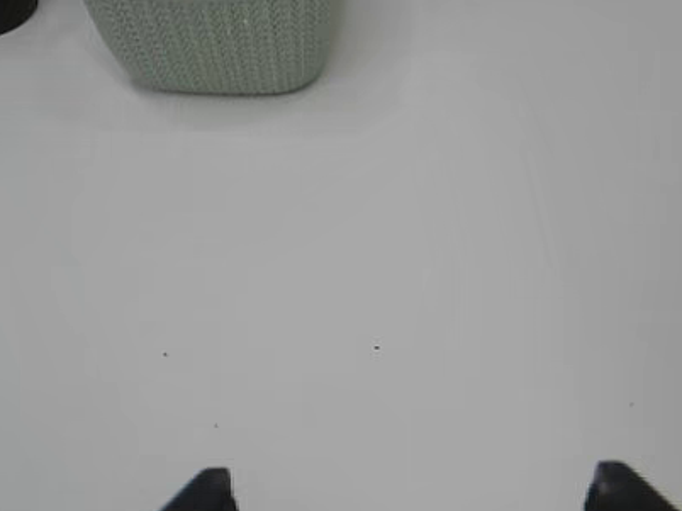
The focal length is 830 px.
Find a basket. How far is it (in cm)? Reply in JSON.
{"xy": [209, 16], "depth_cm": 45.8}
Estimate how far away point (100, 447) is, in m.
0.371
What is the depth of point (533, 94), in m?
0.522
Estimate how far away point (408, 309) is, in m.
0.418
